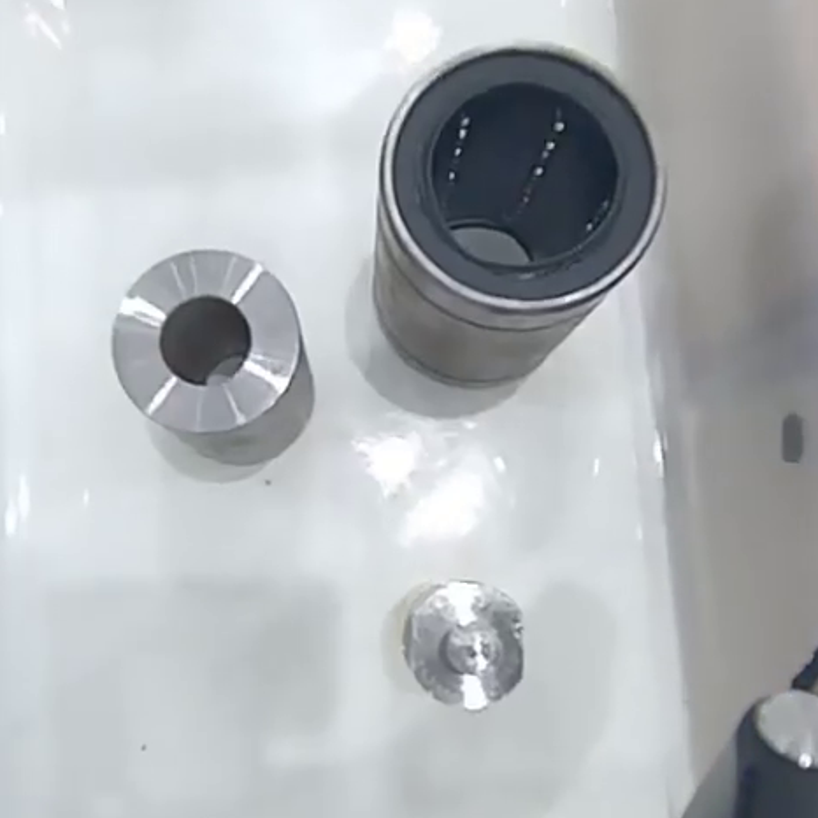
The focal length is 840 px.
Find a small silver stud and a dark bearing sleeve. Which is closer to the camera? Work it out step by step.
Small silver stud: at (464, 639), depth ≈ 16.7 cm
Dark bearing sleeve: at (520, 213), depth ≈ 19.0 cm
Depths: 16.7 < 19.0
Closer: small silver stud
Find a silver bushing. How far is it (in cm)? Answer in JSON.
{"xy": [204, 351], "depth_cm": 17.8}
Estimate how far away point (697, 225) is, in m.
0.200
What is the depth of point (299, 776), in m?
0.208
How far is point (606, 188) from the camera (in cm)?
15.5
